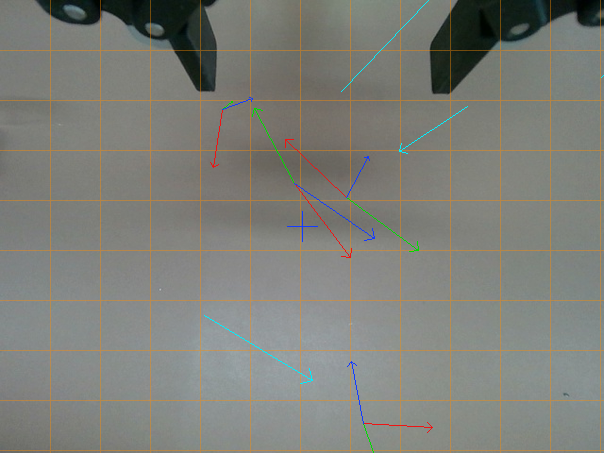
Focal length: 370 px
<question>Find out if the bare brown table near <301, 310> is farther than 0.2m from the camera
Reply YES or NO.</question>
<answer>YES</answer>
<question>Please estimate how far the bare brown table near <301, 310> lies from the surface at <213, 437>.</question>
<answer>0.199m</answer>
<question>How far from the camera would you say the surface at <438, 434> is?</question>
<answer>0.485m</answer>
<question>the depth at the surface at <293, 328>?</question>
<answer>0.510m</answer>
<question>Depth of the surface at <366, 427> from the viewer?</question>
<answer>0.484m</answer>
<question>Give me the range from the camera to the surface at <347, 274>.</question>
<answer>0.529m</answer>
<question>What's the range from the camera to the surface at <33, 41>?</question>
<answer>0.600m</answer>
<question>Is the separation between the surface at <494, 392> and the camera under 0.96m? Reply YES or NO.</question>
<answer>YES</answer>
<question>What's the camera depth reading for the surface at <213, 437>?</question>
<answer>0.476m</answer>
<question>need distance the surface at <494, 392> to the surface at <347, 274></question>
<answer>0.256m</answer>
